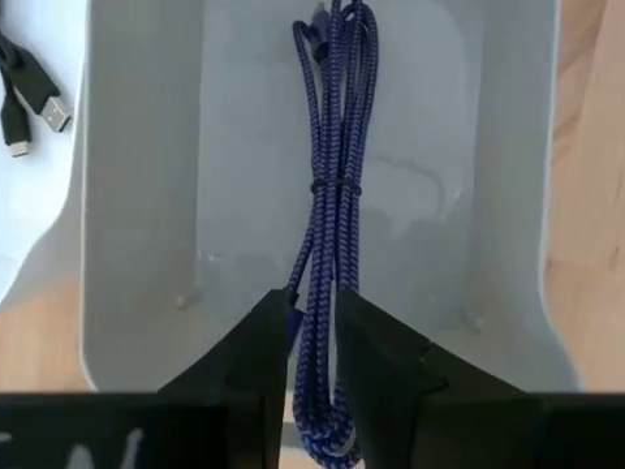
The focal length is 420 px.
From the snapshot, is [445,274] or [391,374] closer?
[391,374]

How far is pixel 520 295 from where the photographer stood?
145 mm

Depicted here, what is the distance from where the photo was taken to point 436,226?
190 mm

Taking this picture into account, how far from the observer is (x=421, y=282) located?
7.54 inches

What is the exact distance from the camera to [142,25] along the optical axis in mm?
143

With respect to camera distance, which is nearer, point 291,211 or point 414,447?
point 414,447

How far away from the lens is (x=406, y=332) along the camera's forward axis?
81mm

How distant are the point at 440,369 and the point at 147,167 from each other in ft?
0.41

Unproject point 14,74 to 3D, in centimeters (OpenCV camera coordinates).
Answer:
(-14.1, -7.6, 18.8)

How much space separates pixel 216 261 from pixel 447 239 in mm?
105

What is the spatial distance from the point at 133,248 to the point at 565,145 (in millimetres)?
182

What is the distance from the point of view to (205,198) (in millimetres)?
196

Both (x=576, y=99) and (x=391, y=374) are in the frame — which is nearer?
(x=391, y=374)

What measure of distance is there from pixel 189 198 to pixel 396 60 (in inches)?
4.34

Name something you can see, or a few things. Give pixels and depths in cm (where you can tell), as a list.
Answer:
- blue braided cable (327, 196)
- grey bin (137, 196): 14.4 cm

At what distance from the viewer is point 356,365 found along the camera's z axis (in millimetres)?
87

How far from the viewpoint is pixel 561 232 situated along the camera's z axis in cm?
19.0

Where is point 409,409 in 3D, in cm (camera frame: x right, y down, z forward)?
(1.4, 2.6, 6.4)
